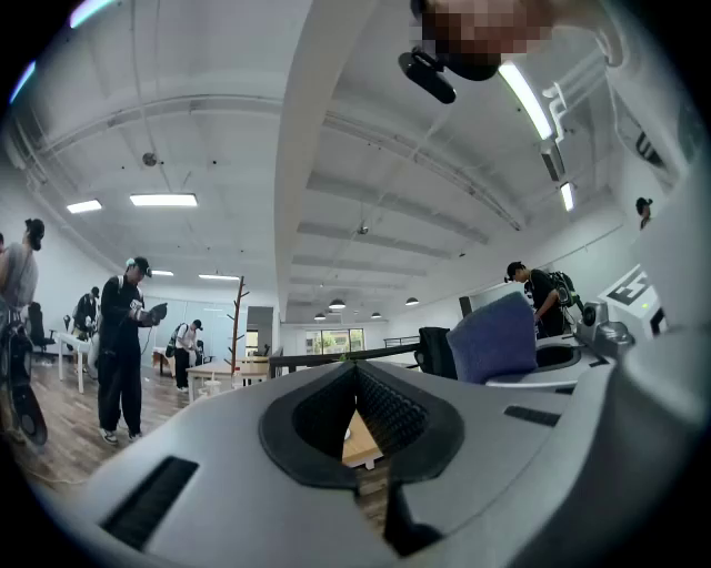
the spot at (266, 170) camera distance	2.272 meters
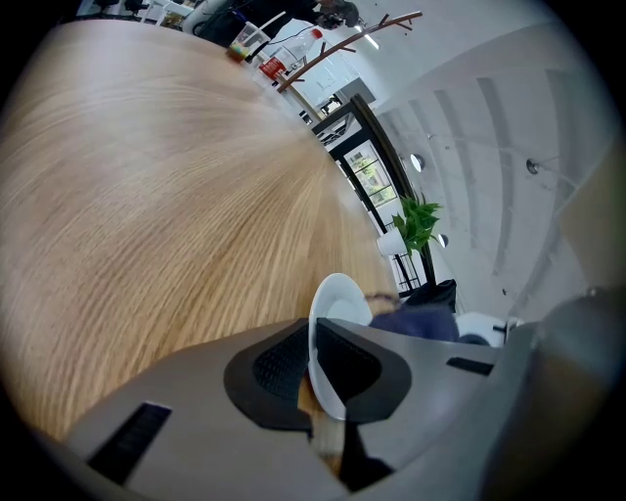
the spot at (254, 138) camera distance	0.156 meters
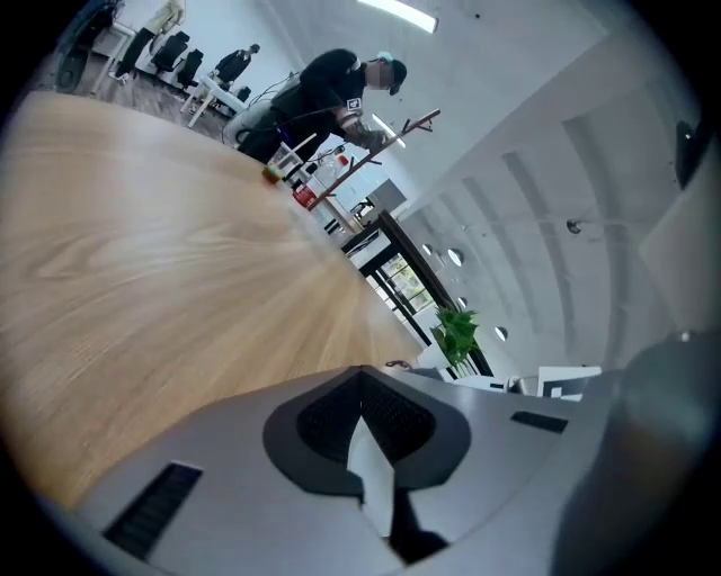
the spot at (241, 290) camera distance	0.168 meters
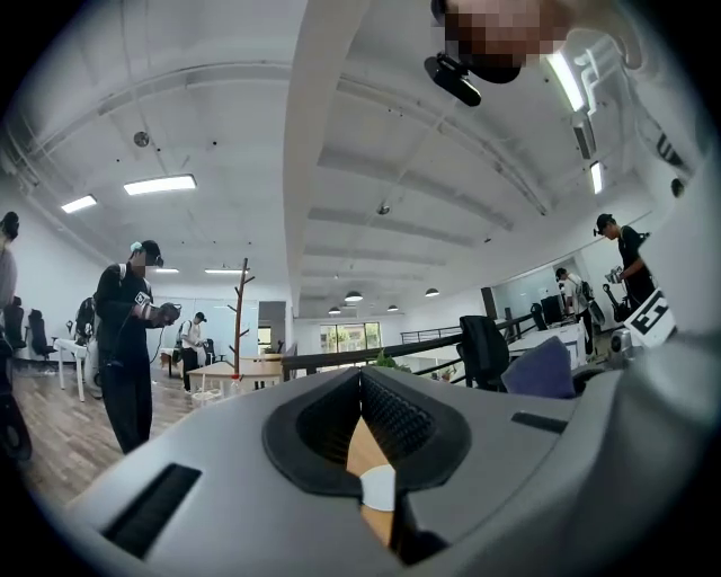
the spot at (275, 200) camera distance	2.945 meters
